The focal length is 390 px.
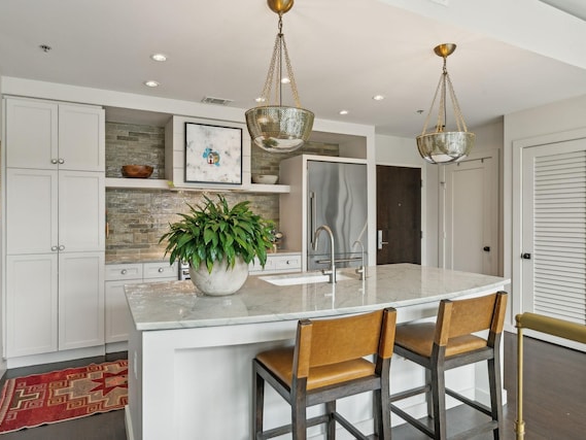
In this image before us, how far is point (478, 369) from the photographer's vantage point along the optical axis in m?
2.81

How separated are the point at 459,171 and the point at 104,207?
4.66 m

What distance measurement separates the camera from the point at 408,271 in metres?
3.06

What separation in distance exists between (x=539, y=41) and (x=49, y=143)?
4.07 m

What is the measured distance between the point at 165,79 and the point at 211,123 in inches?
33.7

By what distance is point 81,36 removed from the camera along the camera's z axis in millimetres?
2602

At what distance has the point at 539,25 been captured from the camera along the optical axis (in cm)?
277

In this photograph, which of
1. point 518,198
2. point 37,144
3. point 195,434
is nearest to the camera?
point 195,434

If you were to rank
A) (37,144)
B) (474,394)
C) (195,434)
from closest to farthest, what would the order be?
(195,434) → (474,394) → (37,144)

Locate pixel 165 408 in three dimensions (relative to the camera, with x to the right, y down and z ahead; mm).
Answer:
(-537, 793, 1621)

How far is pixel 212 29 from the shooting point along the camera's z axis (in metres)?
2.50

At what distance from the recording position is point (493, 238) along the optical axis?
16.8 feet

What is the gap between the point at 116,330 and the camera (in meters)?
3.76

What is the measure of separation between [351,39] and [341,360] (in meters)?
2.09

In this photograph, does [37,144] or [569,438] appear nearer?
[569,438]

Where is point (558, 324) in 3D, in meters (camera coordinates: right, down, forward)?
(0.90, 0.35, 1.32)

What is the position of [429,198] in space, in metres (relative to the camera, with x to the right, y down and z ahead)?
(2.15, -0.34, 6.10)

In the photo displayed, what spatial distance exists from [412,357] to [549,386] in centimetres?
175

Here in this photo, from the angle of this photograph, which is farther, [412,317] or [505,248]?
[505,248]

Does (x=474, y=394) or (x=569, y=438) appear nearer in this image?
(x=569, y=438)

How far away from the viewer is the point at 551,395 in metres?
2.91

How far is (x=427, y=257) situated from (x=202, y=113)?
4.06m

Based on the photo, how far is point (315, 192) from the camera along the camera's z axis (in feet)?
15.5
